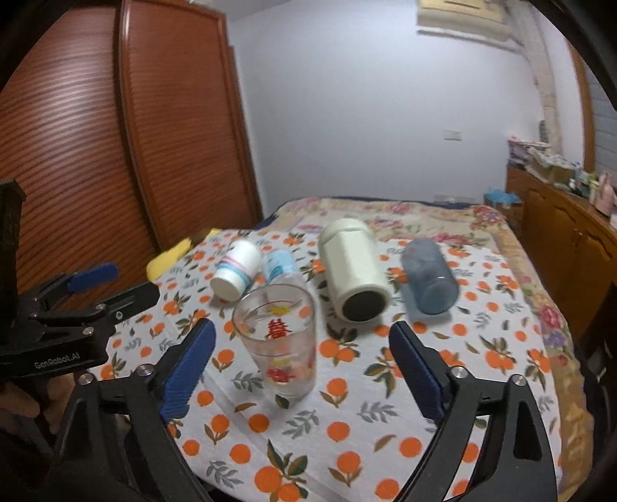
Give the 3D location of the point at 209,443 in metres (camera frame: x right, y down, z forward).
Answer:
(-0.089, 0.180, 0.162)

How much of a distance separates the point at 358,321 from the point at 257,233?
354 mm

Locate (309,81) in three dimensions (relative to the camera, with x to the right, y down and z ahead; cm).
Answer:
(6.5, -158.8, 173.7)

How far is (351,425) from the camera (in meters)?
0.174

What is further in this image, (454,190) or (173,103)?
(454,190)

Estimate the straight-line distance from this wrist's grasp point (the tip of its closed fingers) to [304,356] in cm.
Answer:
6.2

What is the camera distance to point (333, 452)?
15.3 centimetres

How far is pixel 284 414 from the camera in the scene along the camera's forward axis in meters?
0.192

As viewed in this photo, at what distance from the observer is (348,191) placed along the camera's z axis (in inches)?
86.52

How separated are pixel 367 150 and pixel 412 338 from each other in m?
2.156

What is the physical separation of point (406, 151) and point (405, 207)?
2.876 ft

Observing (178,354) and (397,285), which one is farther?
(397,285)

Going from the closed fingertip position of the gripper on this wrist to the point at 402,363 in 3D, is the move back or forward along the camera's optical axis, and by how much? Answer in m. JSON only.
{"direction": "back", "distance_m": 0.037}

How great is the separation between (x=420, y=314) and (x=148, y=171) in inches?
37.45

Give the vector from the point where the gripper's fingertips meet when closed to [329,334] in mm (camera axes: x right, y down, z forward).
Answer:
(32, 58, 148)

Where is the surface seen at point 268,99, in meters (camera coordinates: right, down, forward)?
(-0.329, -1.528, 1.935)

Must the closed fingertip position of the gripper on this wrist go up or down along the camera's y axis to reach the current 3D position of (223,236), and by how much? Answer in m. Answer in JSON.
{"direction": "up", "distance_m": 0.087}

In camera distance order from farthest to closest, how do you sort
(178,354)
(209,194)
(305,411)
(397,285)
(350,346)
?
(209,194)
(397,285)
(350,346)
(305,411)
(178,354)

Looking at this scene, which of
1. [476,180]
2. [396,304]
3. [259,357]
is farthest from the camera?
[476,180]

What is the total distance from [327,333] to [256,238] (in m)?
0.319

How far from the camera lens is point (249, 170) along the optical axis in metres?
1.367

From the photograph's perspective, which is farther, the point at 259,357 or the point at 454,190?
the point at 454,190

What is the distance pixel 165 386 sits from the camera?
0.062 metres

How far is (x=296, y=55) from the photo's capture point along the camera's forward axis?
63.47 inches

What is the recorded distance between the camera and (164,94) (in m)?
0.701

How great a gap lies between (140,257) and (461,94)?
98.28 inches

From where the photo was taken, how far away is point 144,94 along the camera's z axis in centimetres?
61.0
